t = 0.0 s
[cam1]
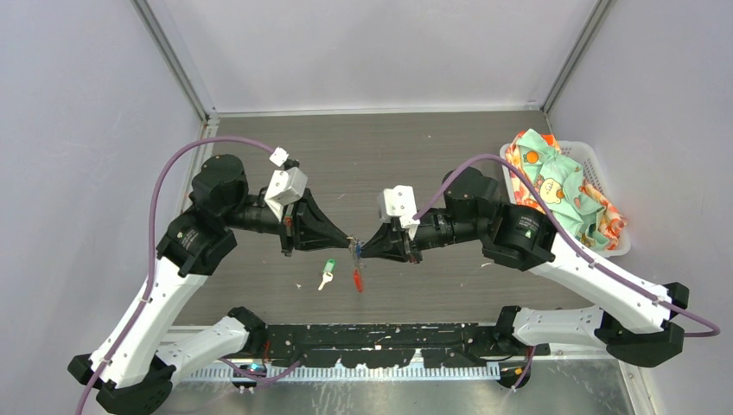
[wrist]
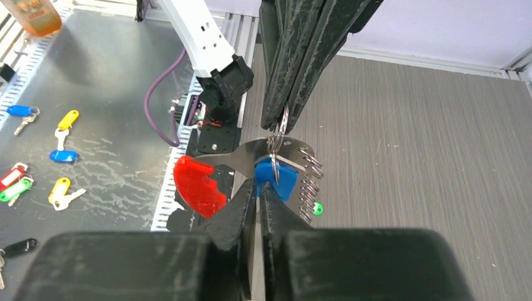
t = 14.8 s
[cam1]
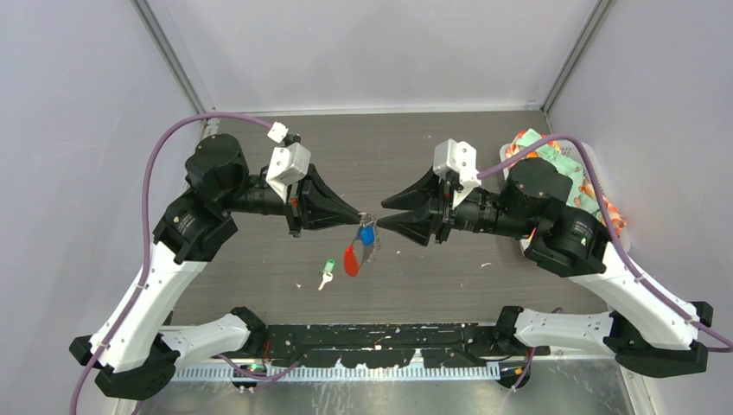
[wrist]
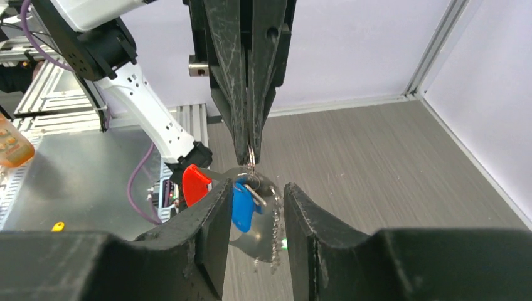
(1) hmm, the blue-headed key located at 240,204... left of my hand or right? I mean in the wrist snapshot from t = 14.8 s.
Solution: Left.
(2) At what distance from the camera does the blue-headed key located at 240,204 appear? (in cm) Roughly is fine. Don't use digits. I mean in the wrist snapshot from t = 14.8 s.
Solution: Eighteen centimetres.
